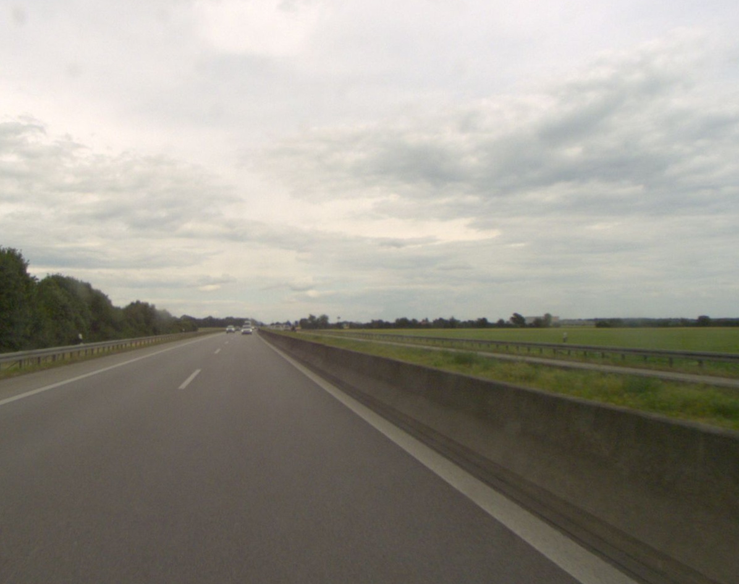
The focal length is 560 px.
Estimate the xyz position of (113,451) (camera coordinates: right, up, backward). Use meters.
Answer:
(-3.48, -2.14, -6.88)

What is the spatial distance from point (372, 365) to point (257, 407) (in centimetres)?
249

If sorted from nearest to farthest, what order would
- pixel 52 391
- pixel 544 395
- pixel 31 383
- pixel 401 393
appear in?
pixel 544 395, pixel 401 393, pixel 52 391, pixel 31 383

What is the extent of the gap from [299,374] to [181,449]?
10.5 meters

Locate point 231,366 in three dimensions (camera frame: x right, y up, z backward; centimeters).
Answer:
(-578, -299, -2207)

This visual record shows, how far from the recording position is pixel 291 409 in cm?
1074

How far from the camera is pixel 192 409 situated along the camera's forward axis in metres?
10.6

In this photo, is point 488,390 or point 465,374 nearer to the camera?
point 488,390

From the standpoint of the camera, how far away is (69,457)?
6.44 meters

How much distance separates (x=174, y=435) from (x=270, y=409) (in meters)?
2.83

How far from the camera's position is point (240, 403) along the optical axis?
1144 centimetres

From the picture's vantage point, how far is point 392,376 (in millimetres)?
10374

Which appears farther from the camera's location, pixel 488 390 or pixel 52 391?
pixel 52 391

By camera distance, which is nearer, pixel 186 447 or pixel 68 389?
pixel 186 447

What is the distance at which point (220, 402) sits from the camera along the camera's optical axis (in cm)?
1153

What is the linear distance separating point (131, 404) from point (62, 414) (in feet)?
5.33

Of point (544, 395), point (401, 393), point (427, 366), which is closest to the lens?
point (544, 395)

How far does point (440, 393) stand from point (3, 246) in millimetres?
74891

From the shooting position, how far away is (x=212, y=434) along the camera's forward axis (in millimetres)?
8117

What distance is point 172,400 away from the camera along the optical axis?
11.8m

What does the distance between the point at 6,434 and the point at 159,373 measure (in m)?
10.8

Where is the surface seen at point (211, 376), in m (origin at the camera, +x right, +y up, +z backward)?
(-5.25, -2.71, -17.46)

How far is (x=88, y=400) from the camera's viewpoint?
11706 millimetres
